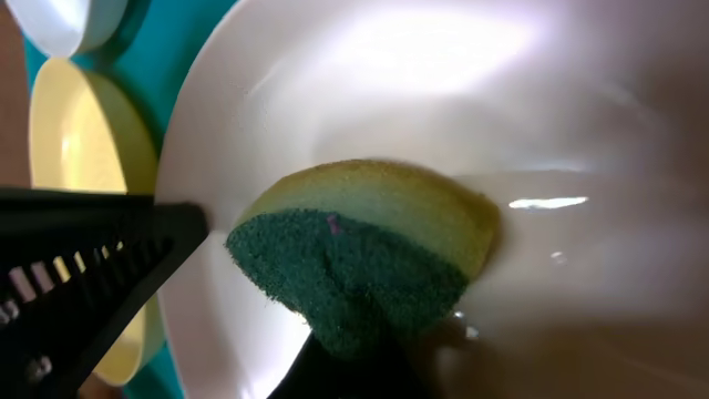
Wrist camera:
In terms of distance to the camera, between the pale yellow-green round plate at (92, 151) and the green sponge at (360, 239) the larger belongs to the pale yellow-green round plate.
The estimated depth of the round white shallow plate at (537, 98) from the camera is seven centimetres.
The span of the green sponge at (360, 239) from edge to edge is five centimetres.
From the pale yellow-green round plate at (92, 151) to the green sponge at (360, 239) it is twenty-four centimetres.
